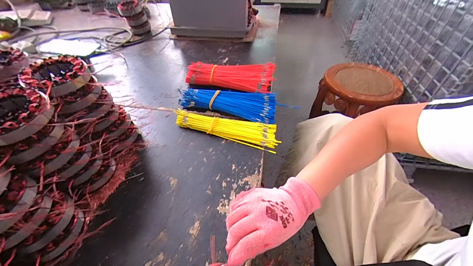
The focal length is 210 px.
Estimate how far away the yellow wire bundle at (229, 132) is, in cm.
48.6
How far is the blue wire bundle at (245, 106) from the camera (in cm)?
53.5
